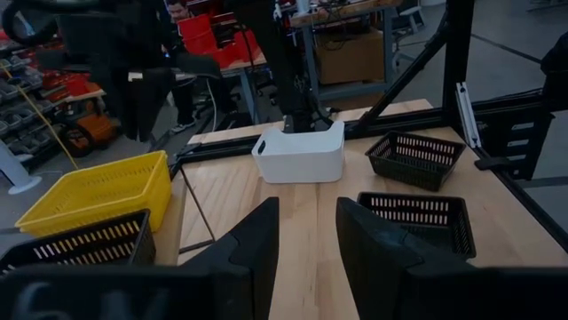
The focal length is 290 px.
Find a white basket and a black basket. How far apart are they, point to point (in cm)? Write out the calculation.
White basket: pixel (298, 158), depth ≈ 60.7 cm
Black basket: pixel (411, 150), depth ≈ 63.5 cm
Offset across the image ≈ 25.2 cm
Depth offset = 63.5 − 60.7 = 2.8 cm
Straight-line distance = √(offset across the image² + depth offset²) = √(25.2² + 2.8²) = 25.4 cm
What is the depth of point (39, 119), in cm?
390.1
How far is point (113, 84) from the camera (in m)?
0.291
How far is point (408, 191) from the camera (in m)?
0.551
